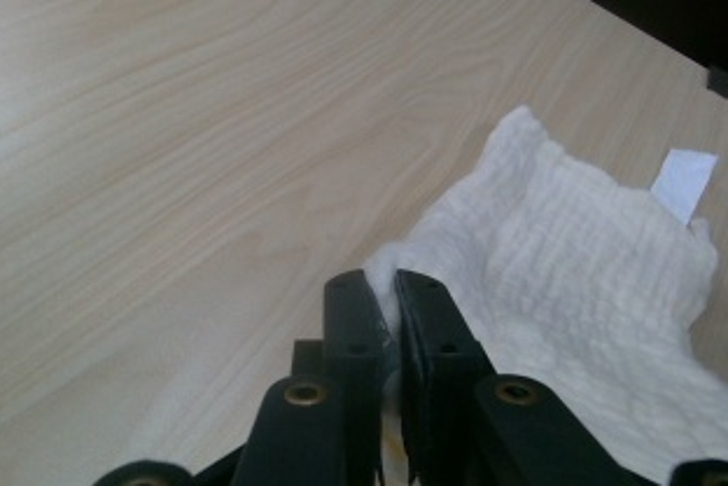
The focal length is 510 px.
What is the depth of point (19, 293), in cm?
18.4
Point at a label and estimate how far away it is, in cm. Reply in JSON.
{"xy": [684, 183], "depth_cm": 34.0}
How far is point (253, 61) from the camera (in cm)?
29.2
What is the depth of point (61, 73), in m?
0.249
